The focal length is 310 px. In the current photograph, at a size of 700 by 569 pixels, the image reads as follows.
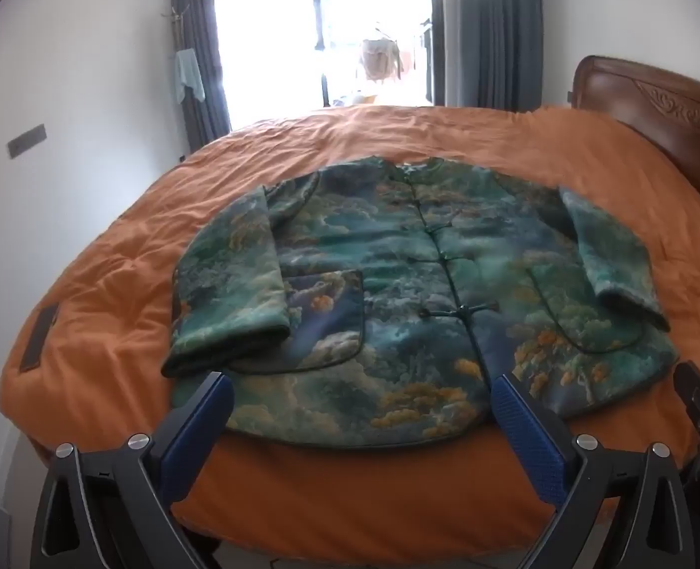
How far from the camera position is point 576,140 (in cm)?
86.7

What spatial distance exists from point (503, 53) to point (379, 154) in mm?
2100

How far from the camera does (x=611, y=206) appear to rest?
509mm

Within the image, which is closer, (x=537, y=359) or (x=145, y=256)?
(x=537, y=359)

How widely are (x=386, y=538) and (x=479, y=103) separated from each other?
2.690 m

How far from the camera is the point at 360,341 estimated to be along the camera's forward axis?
0.871ft

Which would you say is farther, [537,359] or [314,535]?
[537,359]

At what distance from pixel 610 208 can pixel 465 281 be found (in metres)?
0.524

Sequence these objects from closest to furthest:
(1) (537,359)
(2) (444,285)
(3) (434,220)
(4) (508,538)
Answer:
(4) (508,538)
(1) (537,359)
(2) (444,285)
(3) (434,220)

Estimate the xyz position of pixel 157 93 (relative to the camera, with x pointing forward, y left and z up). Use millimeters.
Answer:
(1652, 1450, 1430)

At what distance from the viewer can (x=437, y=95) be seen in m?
2.242

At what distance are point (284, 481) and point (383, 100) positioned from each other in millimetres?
2999

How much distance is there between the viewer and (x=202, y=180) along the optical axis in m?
0.710

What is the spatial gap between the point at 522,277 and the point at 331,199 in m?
0.313

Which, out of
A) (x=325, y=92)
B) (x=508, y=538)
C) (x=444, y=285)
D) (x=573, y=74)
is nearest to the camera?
(x=508, y=538)

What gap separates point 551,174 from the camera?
0.656 metres

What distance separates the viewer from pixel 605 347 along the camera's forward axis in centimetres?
22.3

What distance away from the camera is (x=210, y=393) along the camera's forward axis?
0.298 ft

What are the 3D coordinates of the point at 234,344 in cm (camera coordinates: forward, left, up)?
(26.2, 10.4, -5.3)

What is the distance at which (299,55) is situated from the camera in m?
2.103

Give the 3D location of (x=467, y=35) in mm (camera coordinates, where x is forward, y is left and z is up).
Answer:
(1664, -870, 1908)

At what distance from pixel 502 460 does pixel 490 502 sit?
3.5 centimetres

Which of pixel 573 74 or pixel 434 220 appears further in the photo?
pixel 573 74
